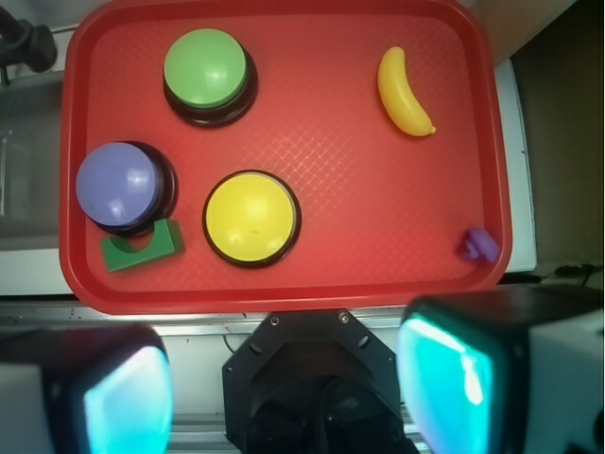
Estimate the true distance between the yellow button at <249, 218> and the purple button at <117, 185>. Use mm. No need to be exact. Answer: ~110 mm
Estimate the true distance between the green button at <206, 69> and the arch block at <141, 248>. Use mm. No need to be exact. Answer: ~163 mm
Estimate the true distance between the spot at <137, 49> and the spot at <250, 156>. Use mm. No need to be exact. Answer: ~154 mm
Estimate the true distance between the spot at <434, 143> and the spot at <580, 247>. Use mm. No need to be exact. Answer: ~160 mm
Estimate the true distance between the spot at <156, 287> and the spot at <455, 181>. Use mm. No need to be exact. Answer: ~295 mm
